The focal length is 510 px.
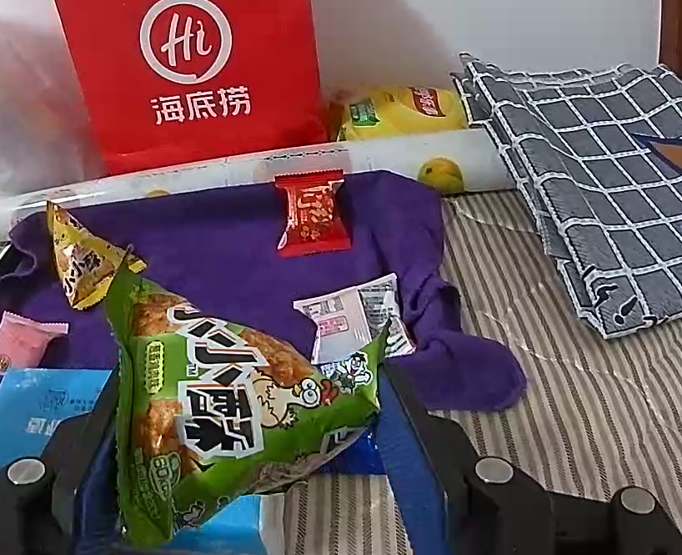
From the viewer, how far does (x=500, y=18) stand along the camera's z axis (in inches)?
20.33

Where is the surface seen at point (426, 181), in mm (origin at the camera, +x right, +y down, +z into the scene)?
(74, -80, 429)

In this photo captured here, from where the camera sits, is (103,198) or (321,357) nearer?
(321,357)

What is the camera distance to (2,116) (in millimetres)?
392

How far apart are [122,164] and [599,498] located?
487mm

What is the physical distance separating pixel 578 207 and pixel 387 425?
28.5 centimetres

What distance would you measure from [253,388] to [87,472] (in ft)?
0.13

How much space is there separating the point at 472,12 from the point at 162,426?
56.1cm

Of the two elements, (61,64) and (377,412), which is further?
(61,64)

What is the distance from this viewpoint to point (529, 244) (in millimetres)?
393

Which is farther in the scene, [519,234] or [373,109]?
[373,109]

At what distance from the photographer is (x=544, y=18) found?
1.693 feet

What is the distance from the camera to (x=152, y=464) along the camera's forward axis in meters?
0.09

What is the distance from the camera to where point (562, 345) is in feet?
1.01

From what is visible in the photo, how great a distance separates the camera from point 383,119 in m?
0.48

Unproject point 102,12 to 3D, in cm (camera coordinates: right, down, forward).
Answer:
(-20.4, -23.3, 37.1)

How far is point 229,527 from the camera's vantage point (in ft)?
0.58
